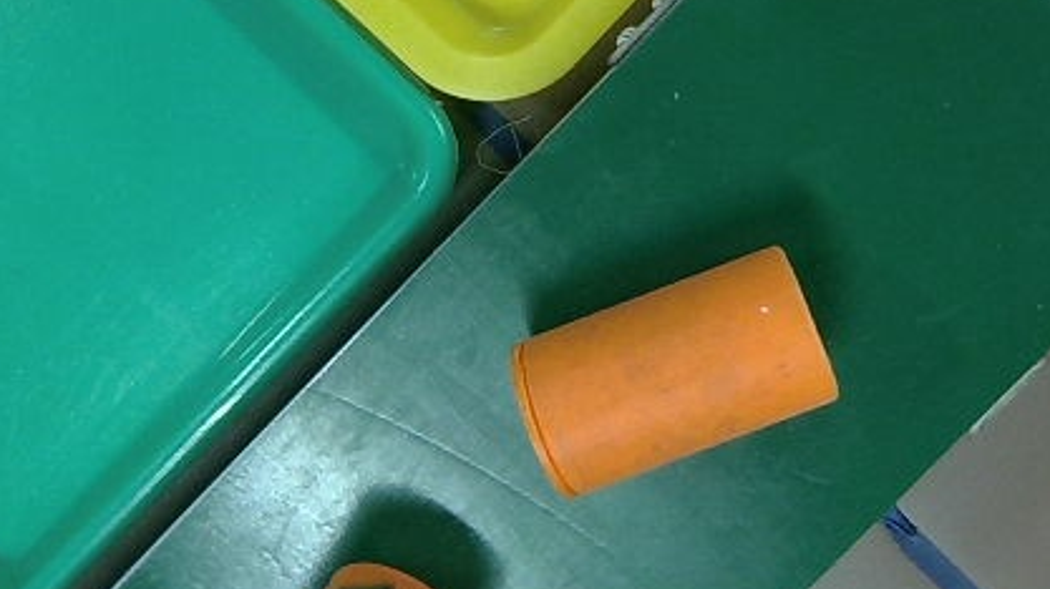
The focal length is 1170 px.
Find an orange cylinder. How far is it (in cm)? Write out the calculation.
Position in the image: (691, 366)
Edges: (526, 427), (812, 320)
Size in pixels = sqrt((812 - 526)^2 + (427 - 320)^2) = 305 px
Actual size: about 8.2 cm
Depth = focal length * actual size / size in pixels = 1170 * 8.2 / 305 = 31.5 cm
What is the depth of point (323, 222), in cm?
40.5
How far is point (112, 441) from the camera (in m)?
0.411
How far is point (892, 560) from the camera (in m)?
0.419
